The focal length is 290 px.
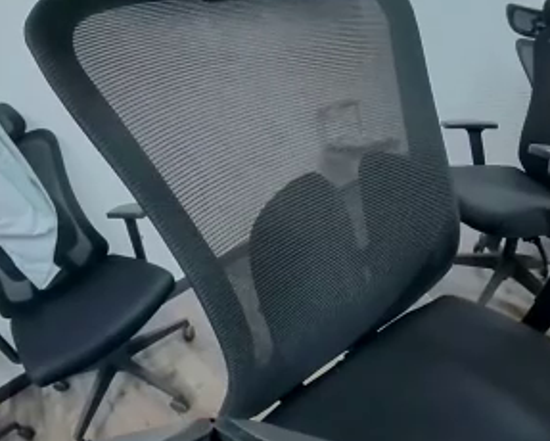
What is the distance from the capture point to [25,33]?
0.189 meters

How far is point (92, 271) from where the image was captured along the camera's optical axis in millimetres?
914

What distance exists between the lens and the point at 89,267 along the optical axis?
939 mm

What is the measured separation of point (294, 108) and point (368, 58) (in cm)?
15.3

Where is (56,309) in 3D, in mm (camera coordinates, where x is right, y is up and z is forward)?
(-696, -267, 731)

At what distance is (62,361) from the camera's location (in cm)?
52.6

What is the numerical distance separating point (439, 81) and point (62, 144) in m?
2.536

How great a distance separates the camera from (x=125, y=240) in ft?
3.792

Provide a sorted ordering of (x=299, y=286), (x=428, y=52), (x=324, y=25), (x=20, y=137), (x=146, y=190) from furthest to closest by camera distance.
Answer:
(x=428, y=52) > (x=20, y=137) > (x=324, y=25) > (x=299, y=286) > (x=146, y=190)

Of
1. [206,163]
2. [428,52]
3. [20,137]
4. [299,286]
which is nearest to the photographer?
[206,163]

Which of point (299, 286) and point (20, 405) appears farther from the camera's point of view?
point (20, 405)

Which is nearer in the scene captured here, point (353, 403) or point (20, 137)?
point (353, 403)

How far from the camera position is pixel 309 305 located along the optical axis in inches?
12.80

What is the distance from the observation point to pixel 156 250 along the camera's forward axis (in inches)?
49.62

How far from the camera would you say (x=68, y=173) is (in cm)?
96.7

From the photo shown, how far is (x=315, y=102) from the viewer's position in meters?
0.340

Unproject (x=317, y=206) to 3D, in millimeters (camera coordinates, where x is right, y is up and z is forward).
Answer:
(47, 16, 333)

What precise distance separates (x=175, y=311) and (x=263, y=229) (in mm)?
1129

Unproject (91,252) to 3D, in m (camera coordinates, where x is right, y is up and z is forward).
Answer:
(-0.691, -0.100, 0.954)

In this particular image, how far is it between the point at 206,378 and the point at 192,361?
4.22 inches

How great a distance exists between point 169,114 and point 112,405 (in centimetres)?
109.9

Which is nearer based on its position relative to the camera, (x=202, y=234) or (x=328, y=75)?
(x=202, y=234)

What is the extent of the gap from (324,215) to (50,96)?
1.144 metres
